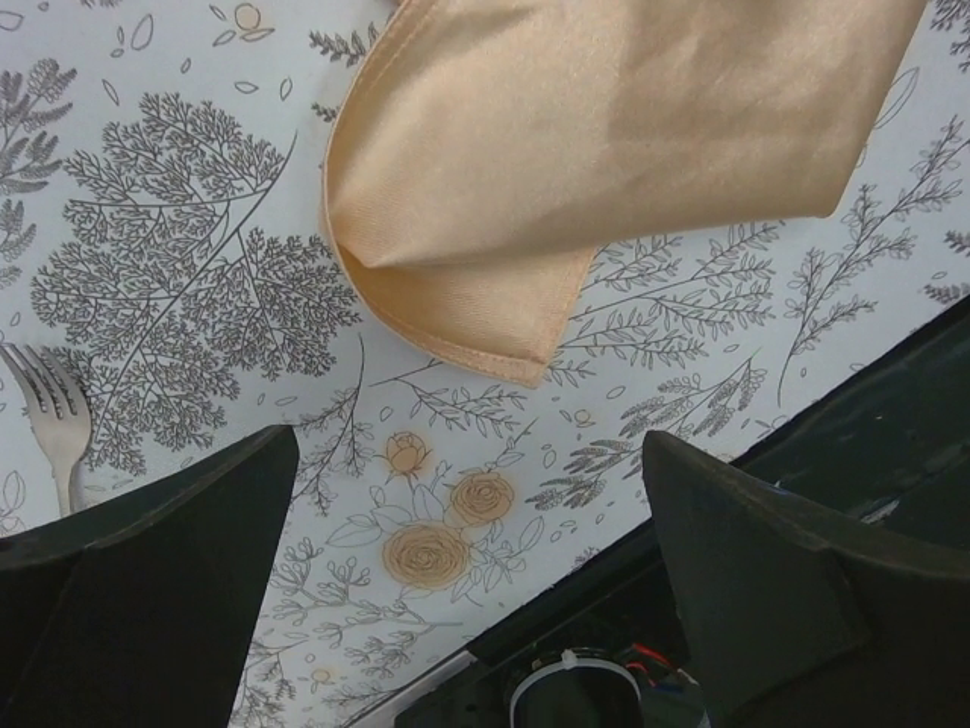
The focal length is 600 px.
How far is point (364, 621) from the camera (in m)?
0.287
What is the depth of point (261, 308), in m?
0.216
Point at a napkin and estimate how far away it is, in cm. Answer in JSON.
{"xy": [513, 137], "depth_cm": 16.3}
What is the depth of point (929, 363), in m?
0.237
